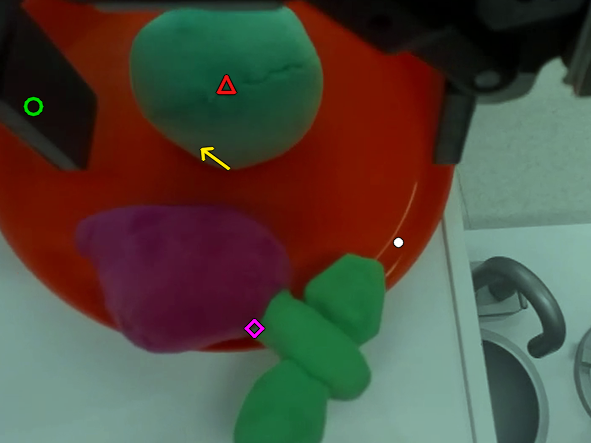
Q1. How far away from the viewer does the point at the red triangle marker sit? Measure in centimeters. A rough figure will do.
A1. Approx. 21 cm.

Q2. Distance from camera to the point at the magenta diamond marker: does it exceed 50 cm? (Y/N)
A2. N.

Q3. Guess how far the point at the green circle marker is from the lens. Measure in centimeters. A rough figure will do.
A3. Approx. 14 cm.

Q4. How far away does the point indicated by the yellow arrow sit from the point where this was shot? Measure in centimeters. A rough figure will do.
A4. Approx. 23 cm.

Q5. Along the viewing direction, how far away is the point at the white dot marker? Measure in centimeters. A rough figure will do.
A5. Approx. 25 cm.

